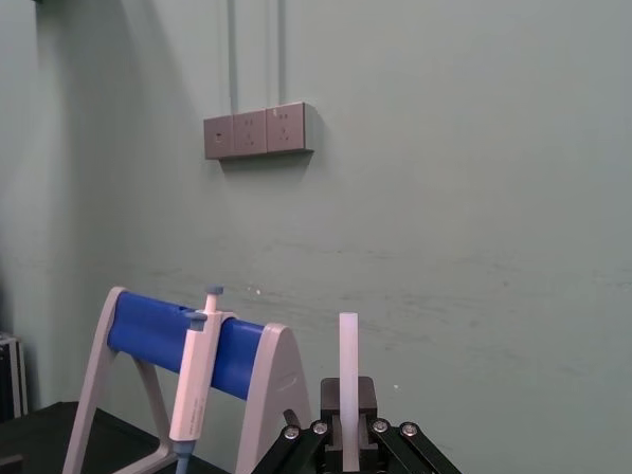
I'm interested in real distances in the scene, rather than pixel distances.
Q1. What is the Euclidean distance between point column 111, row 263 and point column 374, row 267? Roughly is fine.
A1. 82 centimeters.

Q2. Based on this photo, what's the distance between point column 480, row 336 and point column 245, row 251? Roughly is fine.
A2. 51 centimeters.

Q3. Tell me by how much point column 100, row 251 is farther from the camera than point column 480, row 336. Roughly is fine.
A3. 56 centimeters.

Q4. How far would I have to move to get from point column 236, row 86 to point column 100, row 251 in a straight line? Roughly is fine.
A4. 67 centimeters.

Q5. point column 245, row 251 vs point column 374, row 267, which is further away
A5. Point column 245, row 251.

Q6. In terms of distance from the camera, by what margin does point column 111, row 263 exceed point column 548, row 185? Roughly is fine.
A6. 60 centimeters.

